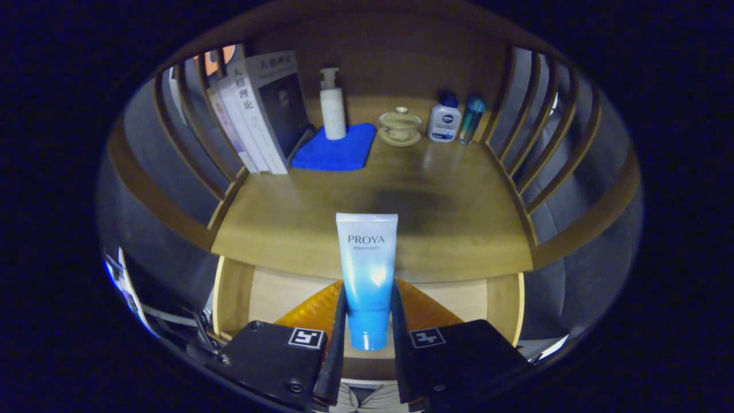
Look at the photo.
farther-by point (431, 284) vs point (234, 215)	4.7 centimeters
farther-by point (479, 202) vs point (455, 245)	4.0 centimeters
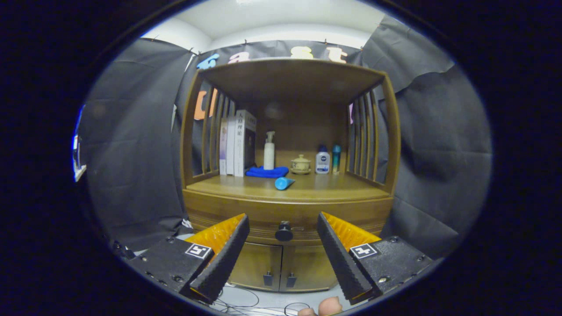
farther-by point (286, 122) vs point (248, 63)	38.5 centimeters
